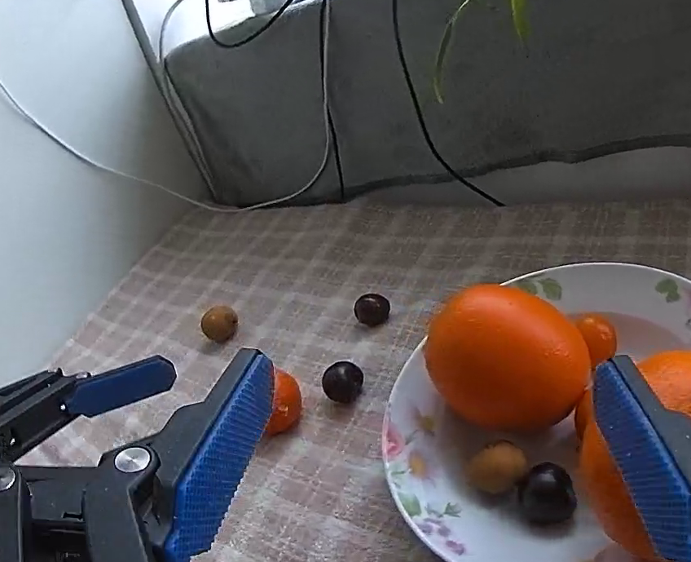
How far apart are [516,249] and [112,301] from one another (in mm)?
425

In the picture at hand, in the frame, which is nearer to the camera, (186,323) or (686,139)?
(686,139)

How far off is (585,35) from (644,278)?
176mm

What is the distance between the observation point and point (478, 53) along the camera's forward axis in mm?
337

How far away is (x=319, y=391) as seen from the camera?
1.029ft

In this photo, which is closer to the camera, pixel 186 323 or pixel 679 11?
pixel 679 11

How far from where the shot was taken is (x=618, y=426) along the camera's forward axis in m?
0.092

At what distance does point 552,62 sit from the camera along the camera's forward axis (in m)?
0.310

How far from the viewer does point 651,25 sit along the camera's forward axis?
25.0 centimetres

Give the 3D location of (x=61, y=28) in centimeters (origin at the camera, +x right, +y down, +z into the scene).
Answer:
(-33.1, -26.2, 44.4)

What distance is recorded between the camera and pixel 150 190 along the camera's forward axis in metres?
0.575

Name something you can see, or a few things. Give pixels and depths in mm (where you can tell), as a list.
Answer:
- grey-covered window ledge (671, 55)
- small tangerine (598, 337)
- dark plum (549, 492): 177 mm
- brown fruit (496, 467): 196 mm

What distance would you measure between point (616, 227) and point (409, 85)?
0.642 ft

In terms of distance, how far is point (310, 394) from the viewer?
31.4 cm

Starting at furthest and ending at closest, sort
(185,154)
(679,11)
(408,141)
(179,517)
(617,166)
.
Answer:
(185,154) > (408,141) > (617,166) > (679,11) > (179,517)

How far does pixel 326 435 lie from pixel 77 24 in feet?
1.658

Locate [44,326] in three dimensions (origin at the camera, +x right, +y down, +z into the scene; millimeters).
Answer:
(-333, 57, 478)

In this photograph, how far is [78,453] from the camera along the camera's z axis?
0.341 meters
